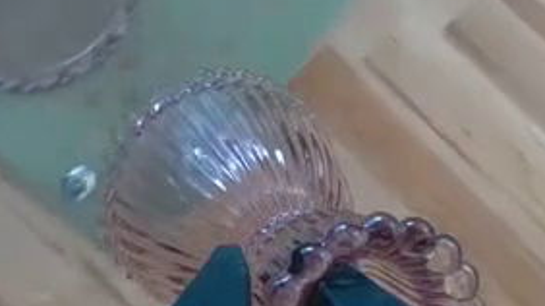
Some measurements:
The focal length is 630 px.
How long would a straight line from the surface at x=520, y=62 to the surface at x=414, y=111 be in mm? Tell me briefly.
They're about 76 mm apart.
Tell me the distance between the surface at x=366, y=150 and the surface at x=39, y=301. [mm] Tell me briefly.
They're about 198 mm apart.
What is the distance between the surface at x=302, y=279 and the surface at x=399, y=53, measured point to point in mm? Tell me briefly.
Best guess: 303 mm.
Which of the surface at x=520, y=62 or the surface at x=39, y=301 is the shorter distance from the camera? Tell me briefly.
The surface at x=39, y=301 is closer.
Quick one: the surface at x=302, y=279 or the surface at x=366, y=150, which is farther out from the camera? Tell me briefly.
Looks like the surface at x=366, y=150.
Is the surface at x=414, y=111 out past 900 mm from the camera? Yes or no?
No
